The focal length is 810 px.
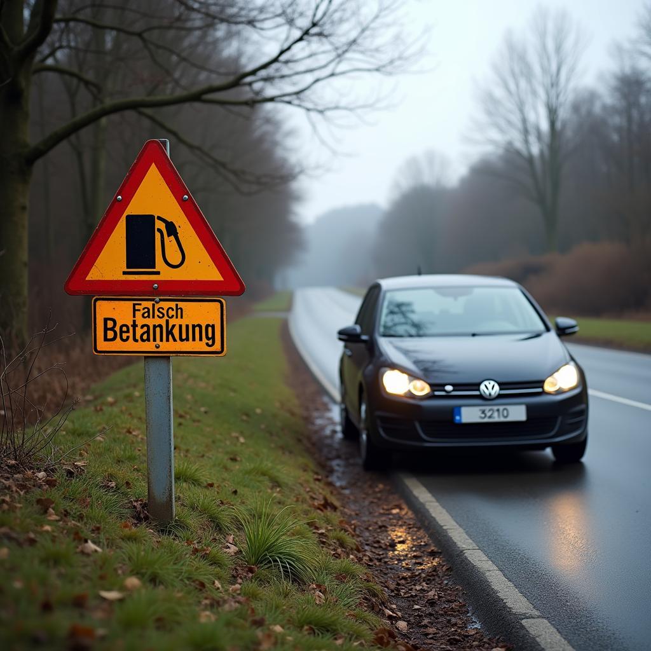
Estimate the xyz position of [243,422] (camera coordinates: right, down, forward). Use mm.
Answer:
(-941, 1117, 9359)

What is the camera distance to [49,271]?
20.4 m

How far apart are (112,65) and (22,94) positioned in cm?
666

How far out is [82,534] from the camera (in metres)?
3.62

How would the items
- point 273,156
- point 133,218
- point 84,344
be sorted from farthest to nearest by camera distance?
point 273,156 > point 84,344 > point 133,218

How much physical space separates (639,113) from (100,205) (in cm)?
3654

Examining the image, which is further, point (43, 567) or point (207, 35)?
point (207, 35)

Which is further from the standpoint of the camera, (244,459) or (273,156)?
(273,156)

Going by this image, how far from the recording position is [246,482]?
607cm

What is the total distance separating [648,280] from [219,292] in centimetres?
2955

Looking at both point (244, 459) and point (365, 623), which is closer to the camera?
point (365, 623)

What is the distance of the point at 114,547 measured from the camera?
3.64 meters

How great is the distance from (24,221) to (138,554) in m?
7.83

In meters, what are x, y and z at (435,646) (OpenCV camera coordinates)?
(0.55, 1.59, 4.02)

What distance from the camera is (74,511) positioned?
3.96 meters

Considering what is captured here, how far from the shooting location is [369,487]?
7.40m

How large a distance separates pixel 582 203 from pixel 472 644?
192 feet

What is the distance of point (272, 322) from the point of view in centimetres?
3553

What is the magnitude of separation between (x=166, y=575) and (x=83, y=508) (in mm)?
805

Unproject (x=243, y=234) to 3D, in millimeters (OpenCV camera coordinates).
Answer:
(-5272, -5888, 52438)

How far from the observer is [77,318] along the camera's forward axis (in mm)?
18078

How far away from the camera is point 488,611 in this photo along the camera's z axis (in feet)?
14.2

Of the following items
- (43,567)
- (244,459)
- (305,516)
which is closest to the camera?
(43,567)
